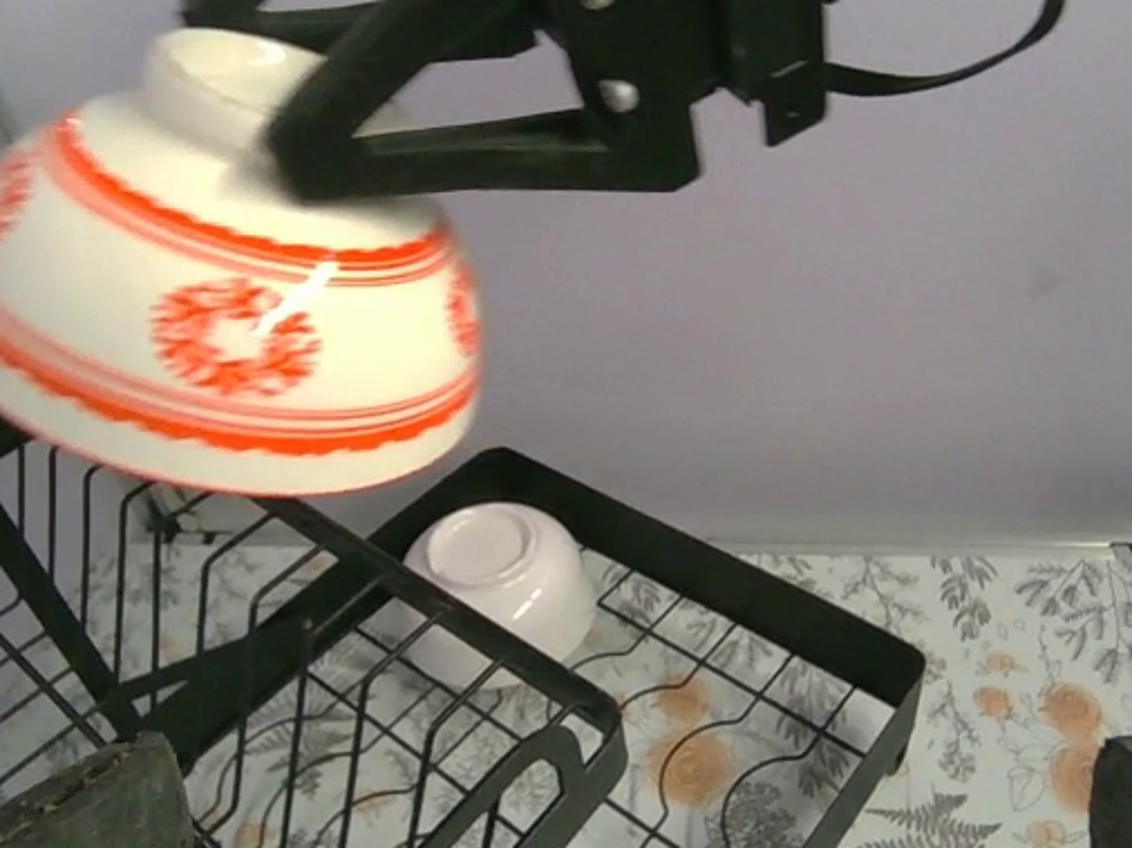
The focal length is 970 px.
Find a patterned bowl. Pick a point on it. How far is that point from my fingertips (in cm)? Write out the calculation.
Where the fingertips would meet: pixel (630, 793), depth ≈ 9.5 cm
Patterned bowl: pixel (209, 327), depth ≈ 16.8 cm
Ahead = object depth - fingertip depth = 16.8 - 9.5 = 7.3 cm
Right of the fingertips ≈ -7.2 cm
Down from the fingertips ≈ -5.4 cm
Total distance = √(ahead² + right² + down²) = √(7.3² + (-7.2)² + (-5.4)²) = 11.6 cm
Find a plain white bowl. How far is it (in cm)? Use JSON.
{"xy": [500, 556], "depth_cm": 50.6}
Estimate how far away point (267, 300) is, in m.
0.171
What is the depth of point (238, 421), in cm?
17.2
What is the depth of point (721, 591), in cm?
51.9
